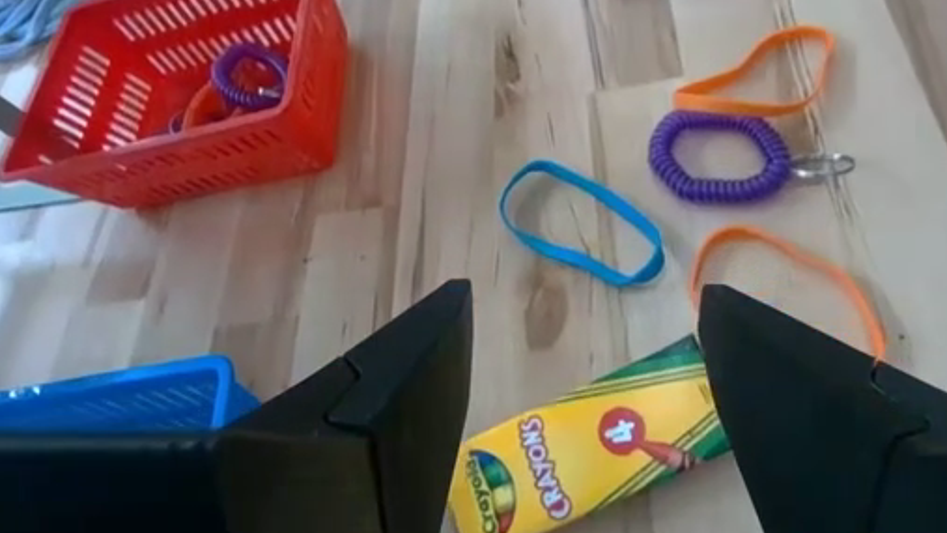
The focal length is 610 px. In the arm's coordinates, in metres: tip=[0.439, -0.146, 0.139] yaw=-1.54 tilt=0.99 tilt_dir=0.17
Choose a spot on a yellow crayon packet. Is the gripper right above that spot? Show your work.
Yellow crayon packet: at (593, 453)
Going straight down, the gripper lands at: (630, 461)
Offset right in the image ≈ -0.012 m
Offset up in the image ≈ 0.003 m
Image right, in the arm's axes = (cos(yaw), sin(yaw)) = (cos(-1.54), sin(-1.54)) = (0.031, -1.000)
Image up, in the arm's axes = (-sin(yaw), cos(yaw)) = (1.000, 0.031)
Move = offset right × image right + offset up × image up = -0.012 × (0.031, -1.000) + 0.003 × (1.000, 0.031) = (0.003, 0.012) m
Goal = tip + move = (0.439, -0.146) + (0.003, 0.012) = (0.442, -0.134) m
Length of the move = √(0.003² + 0.012²) = 0.012 m
Lined up (within 0.02 m)? 0.012 < 0.02, so yes
